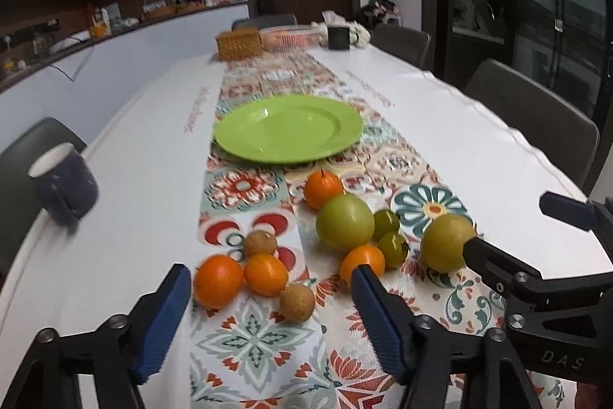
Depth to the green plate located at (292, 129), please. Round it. 41 cm, roughly.
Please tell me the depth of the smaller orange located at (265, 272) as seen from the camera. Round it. About 20 cm from the camera.
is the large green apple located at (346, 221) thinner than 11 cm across yes
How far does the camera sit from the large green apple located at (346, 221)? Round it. It's about 20 cm away.
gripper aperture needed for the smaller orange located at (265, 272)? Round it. Roughly 3 cm.
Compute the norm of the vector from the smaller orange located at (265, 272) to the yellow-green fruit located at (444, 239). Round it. It's about 14 cm.
